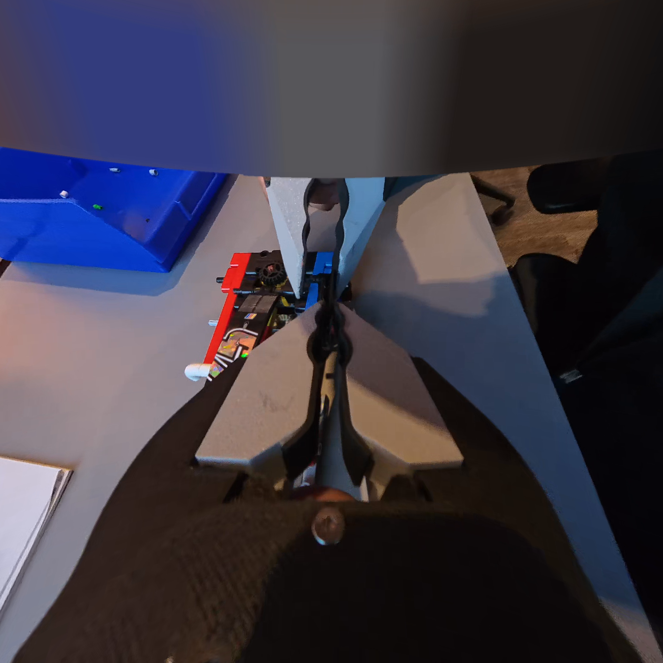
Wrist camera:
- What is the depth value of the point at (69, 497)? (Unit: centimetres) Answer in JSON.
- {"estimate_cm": 21}
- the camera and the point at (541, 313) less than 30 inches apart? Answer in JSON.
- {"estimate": true}
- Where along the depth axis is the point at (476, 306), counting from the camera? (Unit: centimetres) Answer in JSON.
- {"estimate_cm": 22}
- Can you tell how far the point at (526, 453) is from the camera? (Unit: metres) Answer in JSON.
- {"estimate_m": 0.17}
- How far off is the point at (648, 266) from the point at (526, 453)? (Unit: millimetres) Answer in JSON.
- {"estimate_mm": 142}
